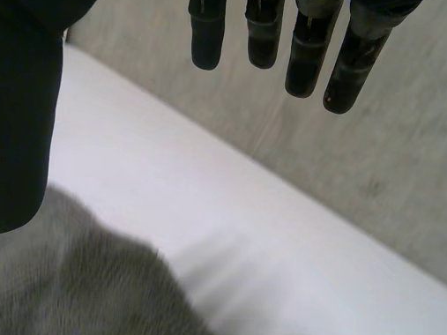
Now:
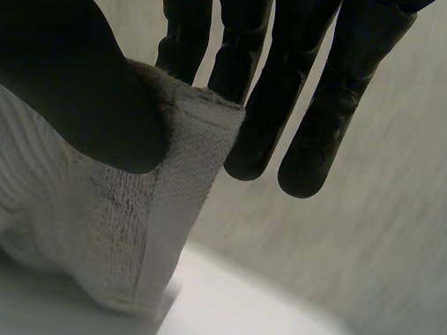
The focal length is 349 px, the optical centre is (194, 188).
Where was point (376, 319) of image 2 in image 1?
out of view
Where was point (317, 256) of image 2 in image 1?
out of view
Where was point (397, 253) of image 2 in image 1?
out of view
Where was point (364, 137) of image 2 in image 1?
out of view
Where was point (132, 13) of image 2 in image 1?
out of view
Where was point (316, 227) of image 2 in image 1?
out of view
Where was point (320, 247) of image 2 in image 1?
out of view
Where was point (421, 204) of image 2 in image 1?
out of view
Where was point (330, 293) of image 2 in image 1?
out of view
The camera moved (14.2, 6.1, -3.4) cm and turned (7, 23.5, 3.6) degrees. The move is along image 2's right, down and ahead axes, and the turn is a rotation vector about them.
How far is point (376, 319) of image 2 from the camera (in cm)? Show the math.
Match in image 1: out of view, so can't triangulate
Depth: about 60.9 cm
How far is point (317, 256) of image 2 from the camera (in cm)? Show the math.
Match in image 1: out of view, so can't triangulate
Depth: about 61.4 cm
